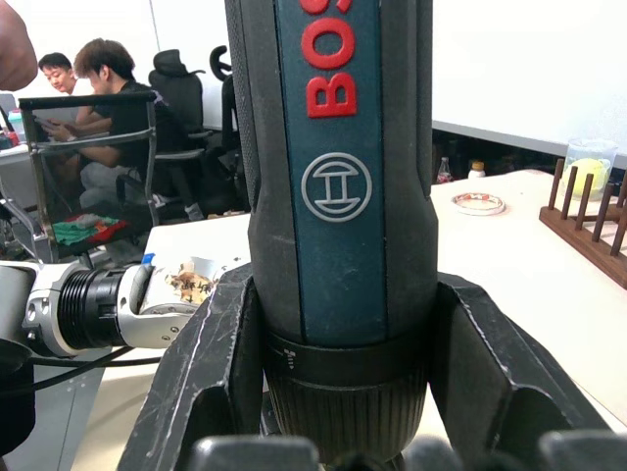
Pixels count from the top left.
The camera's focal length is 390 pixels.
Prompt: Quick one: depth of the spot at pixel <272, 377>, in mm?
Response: 81 mm

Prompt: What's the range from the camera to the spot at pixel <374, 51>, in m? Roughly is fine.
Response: 0.06 m

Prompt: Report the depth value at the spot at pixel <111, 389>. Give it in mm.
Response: 336 mm

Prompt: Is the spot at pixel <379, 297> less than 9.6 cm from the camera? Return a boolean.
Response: True

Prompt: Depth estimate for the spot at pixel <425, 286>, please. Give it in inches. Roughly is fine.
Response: 3 in

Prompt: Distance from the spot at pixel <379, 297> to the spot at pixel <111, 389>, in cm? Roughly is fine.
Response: 35 cm

